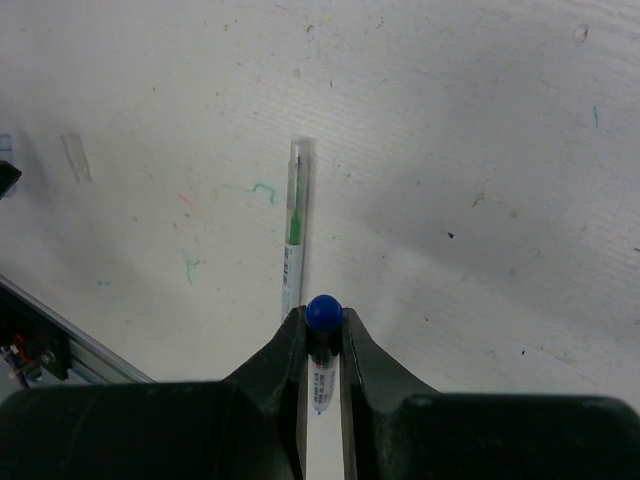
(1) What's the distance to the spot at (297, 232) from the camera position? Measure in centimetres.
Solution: 20.7 centimetres.
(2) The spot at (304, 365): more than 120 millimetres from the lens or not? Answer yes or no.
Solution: No.
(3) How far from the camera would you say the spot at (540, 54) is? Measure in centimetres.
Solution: 13.4 centimetres.
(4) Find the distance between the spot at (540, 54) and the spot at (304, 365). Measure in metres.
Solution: 0.130 metres.
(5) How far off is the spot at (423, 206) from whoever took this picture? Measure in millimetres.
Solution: 175 millimetres.
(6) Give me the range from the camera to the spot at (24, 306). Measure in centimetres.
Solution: 39.8 centimetres.
